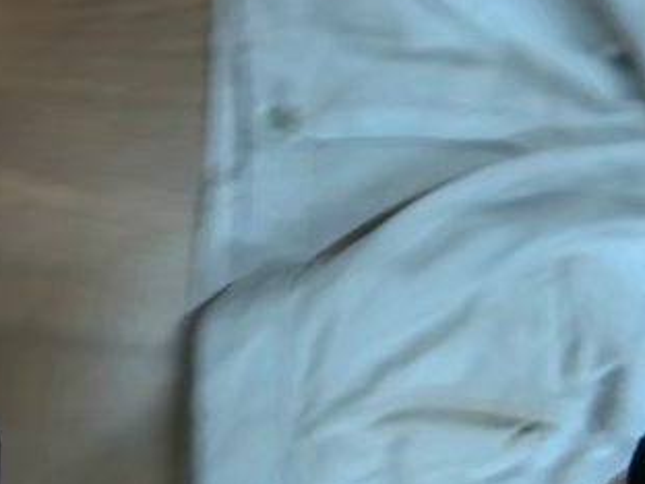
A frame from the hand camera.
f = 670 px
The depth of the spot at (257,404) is 13.1 inches.
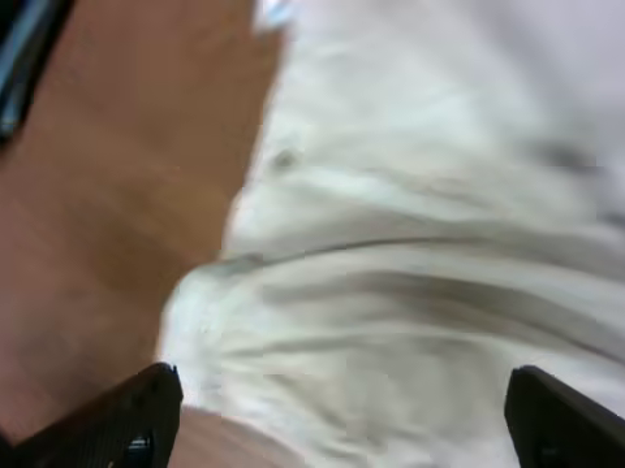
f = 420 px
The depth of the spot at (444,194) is 11.1 inches.
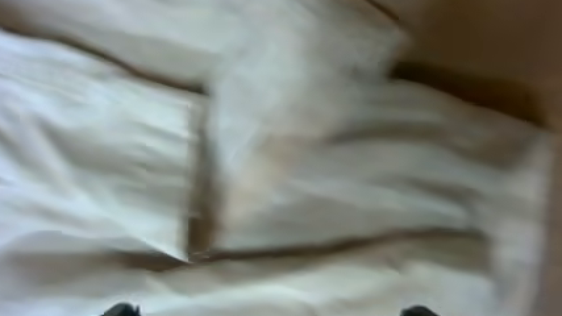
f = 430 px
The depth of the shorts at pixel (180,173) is 9.6 inches.
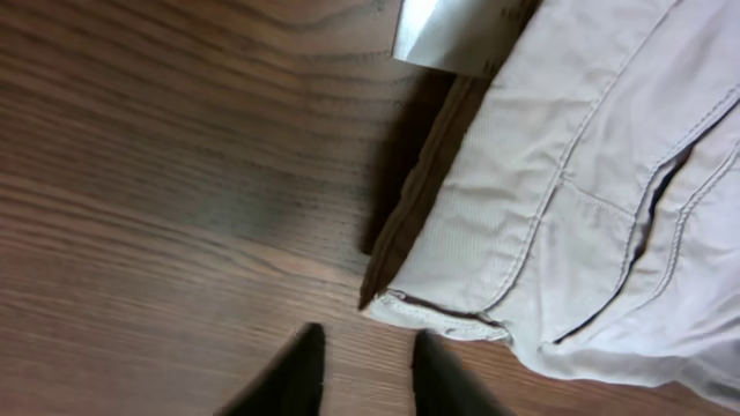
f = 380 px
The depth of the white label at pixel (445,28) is 5.6 inches.
